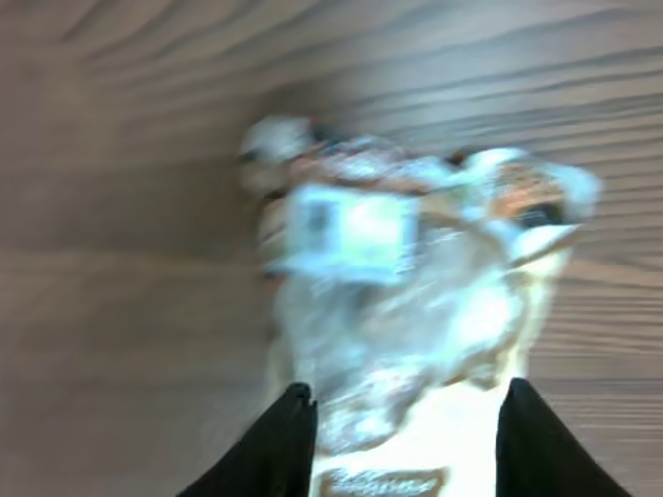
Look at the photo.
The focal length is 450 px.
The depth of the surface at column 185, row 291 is 9.3 inches.
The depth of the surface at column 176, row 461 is 10.4 inches.
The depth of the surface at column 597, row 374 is 9.5 inches.
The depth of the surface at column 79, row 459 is 10.5 inches.
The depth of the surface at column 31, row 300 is 9.5 inches.
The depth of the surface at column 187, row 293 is 9.3 inches.
